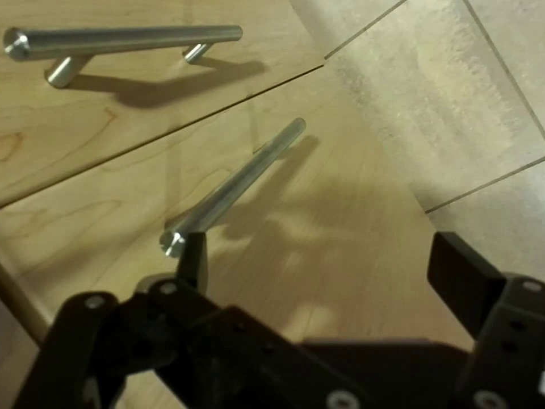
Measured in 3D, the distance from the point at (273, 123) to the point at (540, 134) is 22.2 in.
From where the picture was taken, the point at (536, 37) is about 26.6 in away.
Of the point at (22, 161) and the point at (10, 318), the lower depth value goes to the point at (10, 318).
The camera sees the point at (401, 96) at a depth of 30.0 in.
